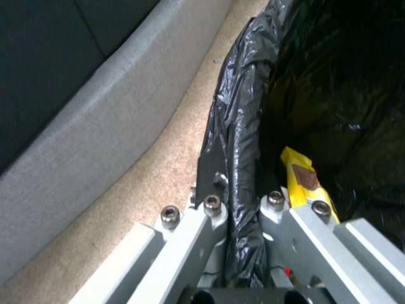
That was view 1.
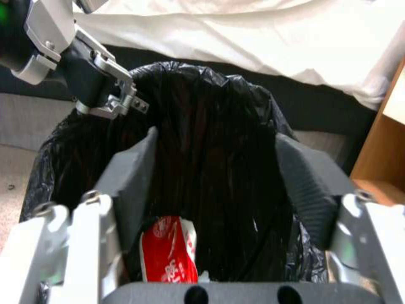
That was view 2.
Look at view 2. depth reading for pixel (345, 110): 0.725m
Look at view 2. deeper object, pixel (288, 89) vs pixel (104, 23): Pixel (288, 89)
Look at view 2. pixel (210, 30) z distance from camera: 0.500m
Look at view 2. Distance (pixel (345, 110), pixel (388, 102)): 0.117m
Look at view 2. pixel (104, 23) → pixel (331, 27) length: 0.596m
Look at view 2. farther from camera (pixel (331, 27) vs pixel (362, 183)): Pixel (362, 183)
